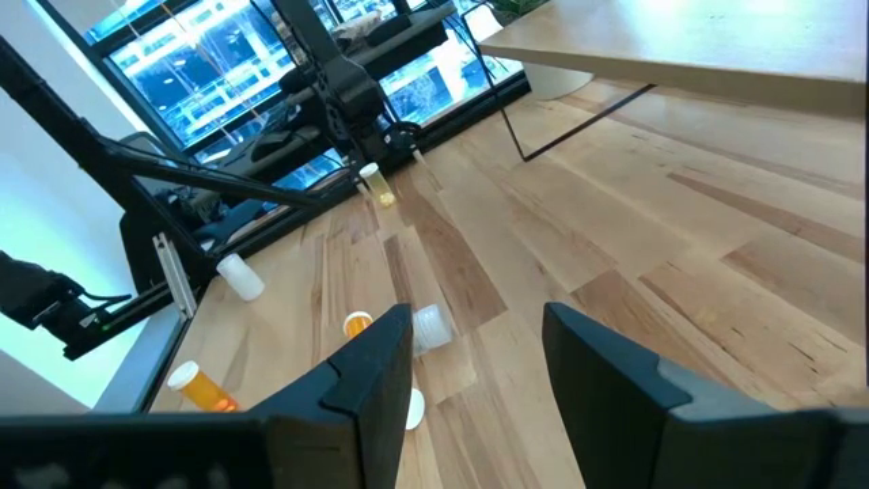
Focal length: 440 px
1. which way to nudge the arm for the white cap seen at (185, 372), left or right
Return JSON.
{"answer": "left"}
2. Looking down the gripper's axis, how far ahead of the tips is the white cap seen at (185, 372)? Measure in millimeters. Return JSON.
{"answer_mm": 224}
